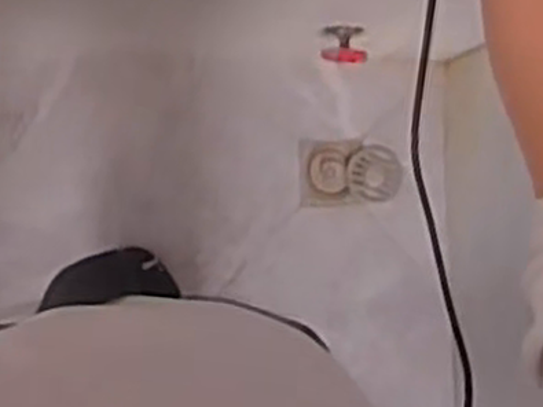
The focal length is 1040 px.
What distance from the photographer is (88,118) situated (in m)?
1.484

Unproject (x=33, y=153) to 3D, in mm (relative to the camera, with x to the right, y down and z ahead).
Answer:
(-345, -73, 1481)

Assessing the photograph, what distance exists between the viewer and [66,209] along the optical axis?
4.900ft

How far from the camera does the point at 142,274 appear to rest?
5.027 ft

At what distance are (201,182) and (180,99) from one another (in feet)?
0.421

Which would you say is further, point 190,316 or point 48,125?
point 48,125

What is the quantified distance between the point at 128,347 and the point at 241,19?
1.036m

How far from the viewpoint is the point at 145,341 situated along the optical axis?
56.9 cm

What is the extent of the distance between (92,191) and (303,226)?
331 mm

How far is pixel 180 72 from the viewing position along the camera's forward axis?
1.518 metres

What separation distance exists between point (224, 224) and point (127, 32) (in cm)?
32.5

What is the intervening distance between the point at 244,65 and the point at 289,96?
0.087 m

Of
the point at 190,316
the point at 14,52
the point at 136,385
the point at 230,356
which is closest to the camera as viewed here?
the point at 136,385

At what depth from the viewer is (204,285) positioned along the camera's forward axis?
156.1cm

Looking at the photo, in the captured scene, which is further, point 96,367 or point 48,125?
point 48,125

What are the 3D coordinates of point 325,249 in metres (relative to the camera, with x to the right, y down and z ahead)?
(0.082, 0.071, 1.614)

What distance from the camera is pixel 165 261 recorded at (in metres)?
1.535

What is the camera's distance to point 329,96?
1.593 meters

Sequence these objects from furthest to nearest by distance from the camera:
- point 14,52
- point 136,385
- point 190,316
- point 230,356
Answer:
point 14,52, point 190,316, point 230,356, point 136,385

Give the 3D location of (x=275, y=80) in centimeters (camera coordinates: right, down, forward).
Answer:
(0.6, -18.6, 156.8)

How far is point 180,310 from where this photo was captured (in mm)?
641

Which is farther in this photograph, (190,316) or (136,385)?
(190,316)

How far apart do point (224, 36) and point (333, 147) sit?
0.245 m
